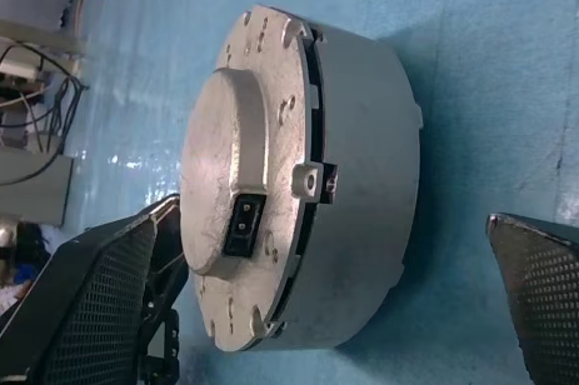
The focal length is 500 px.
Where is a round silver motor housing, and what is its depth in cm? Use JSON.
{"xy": [299, 185], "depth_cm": 9.5}
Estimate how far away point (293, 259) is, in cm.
9.6
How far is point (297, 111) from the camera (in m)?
0.10
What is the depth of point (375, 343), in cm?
13.2
